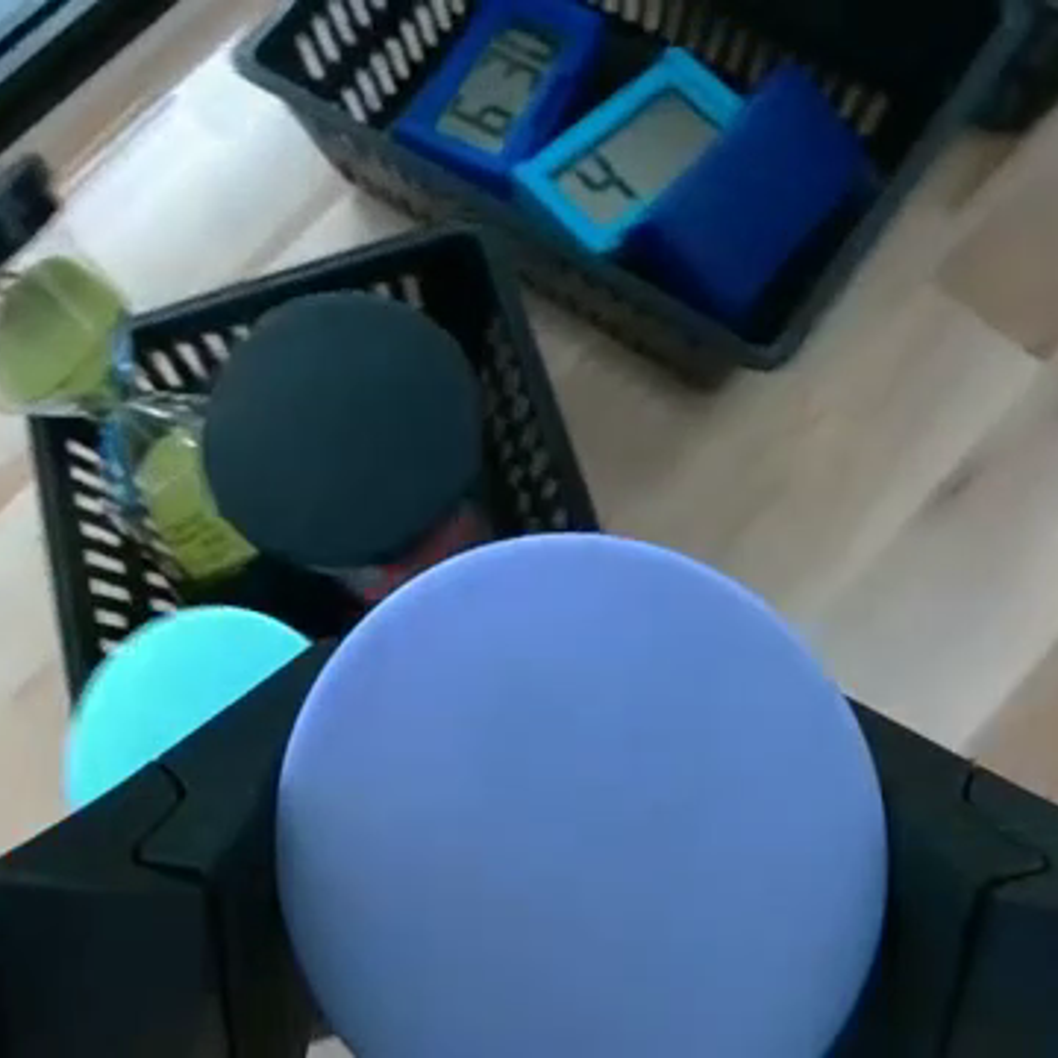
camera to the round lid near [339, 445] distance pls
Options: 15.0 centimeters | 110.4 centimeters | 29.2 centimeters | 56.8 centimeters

15.0 centimeters

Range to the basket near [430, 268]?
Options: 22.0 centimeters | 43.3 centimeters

22.0 centimeters

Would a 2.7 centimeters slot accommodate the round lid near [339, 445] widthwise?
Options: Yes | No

No

